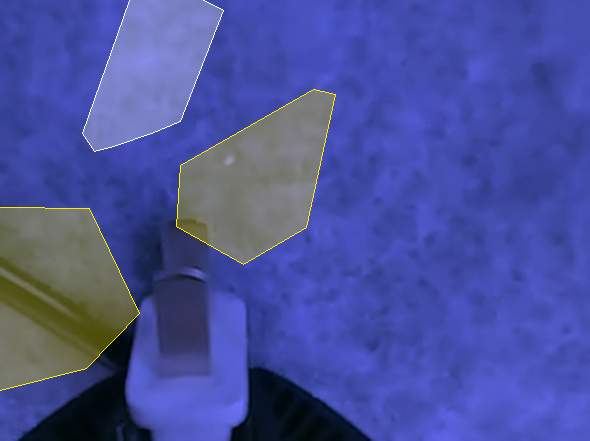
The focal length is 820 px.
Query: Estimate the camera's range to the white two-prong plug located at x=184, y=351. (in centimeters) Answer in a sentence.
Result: Its depth is about 10.8 cm.
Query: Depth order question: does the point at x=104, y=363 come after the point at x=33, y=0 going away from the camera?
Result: Yes
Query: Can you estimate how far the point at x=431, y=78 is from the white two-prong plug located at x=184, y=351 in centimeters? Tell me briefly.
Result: Approximately 5.0 cm.
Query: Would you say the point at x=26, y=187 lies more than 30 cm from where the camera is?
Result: No
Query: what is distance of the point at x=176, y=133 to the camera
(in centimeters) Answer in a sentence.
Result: Its depth is about 11.7 cm.
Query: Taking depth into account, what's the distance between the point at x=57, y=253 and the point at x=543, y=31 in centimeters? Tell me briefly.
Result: About 7.7 cm apart.
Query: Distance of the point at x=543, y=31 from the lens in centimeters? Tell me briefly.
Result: Somewhere near 11.0 cm.
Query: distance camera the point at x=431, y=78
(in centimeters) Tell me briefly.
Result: About 11.3 cm from the camera.
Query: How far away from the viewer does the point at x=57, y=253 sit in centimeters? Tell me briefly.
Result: Close to 12.6 cm.
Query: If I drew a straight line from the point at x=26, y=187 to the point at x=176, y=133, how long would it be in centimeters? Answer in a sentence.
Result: It comes to 2.5 cm.
